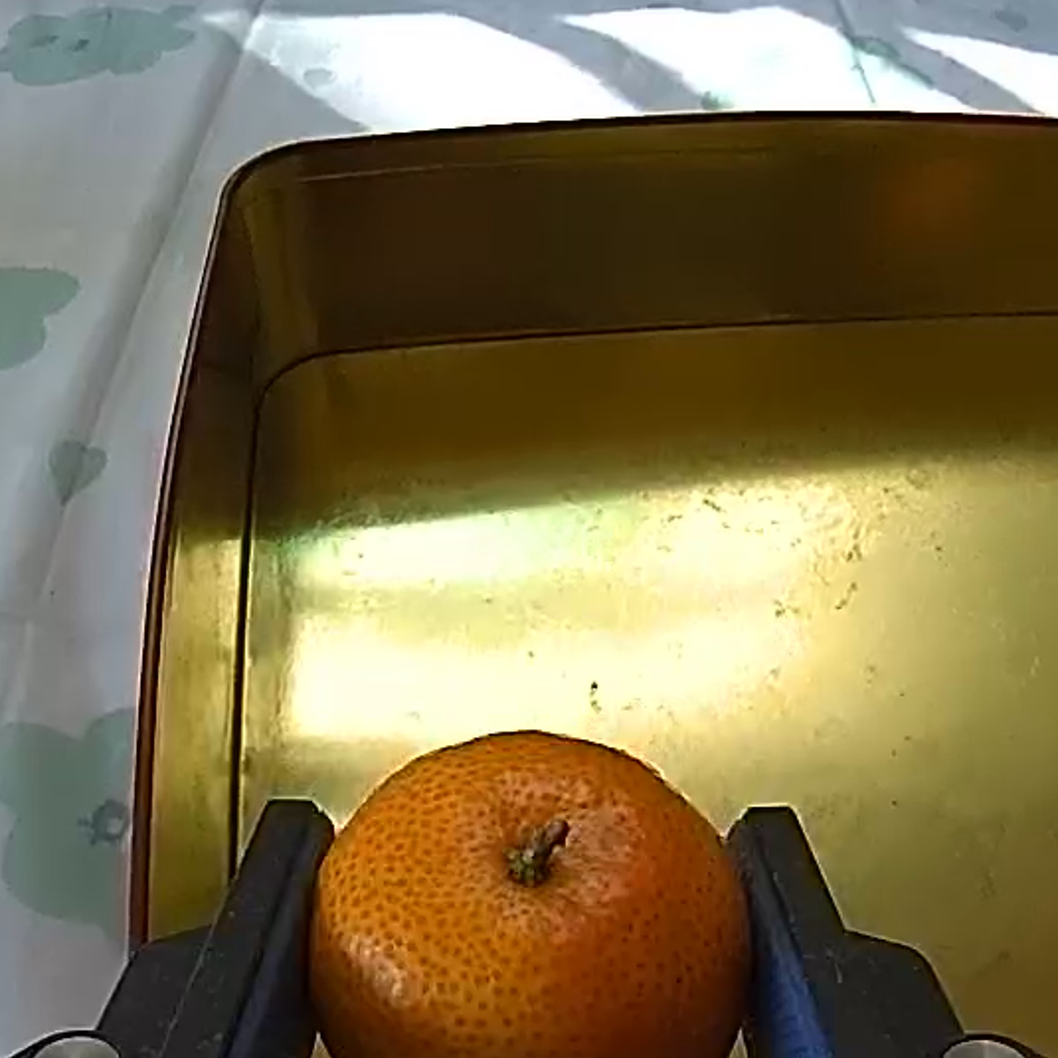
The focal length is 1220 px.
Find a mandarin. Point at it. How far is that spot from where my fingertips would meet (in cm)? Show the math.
Where the fingertips would meet: pixel (522, 835), depth ≈ 13.1 cm
Mandarin: pixel (534, 924), depth ≈ 9.1 cm
Forward = object depth − fingertip depth = 9.1 − 13.1 = -4.0 cm
Right of the fingertips ≈ 0.1 cm
Down from the fingertips ≈ -0.3 cm
Straight-line distance = √(forward² + right² + down²) = √((-4.0)² + 0.1² + (-0.3)²) = 4.0 cm
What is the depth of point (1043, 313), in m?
0.237
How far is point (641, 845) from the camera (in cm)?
9.7
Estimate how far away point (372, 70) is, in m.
0.302
